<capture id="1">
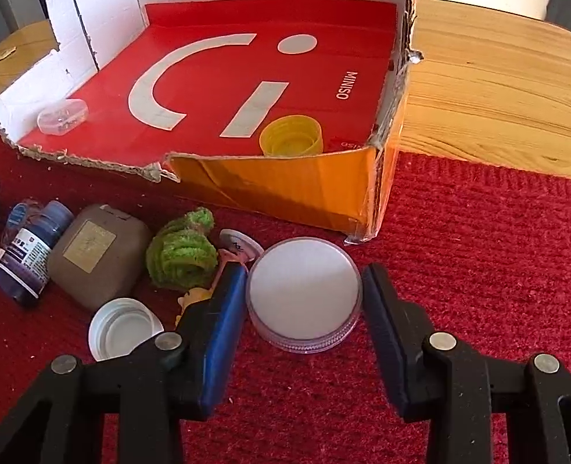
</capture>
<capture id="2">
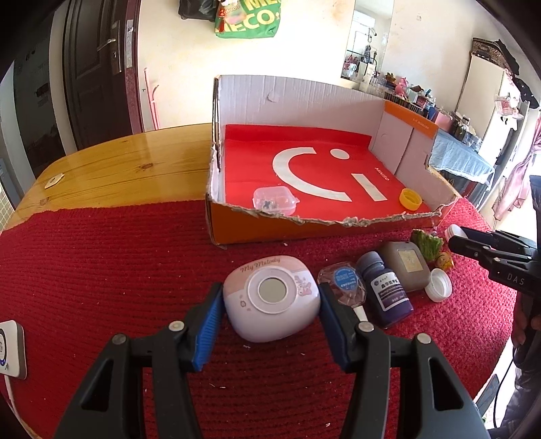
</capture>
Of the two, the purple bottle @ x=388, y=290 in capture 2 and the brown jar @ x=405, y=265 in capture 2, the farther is the brown jar.
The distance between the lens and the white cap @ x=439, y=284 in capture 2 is 14.4 cm.
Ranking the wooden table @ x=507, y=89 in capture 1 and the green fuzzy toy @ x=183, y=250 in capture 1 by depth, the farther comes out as the wooden table.
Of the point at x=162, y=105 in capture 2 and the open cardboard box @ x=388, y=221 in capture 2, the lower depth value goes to the open cardboard box @ x=388, y=221 in capture 2.
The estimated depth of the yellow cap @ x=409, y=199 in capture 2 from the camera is 22.6 cm.
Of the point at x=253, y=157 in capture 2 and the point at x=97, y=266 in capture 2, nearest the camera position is the point at x=97, y=266 in capture 2.
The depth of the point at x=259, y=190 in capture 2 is 18.7 cm.
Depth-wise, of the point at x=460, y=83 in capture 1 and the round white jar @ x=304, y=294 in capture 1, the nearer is the round white jar @ x=304, y=294 in capture 1.
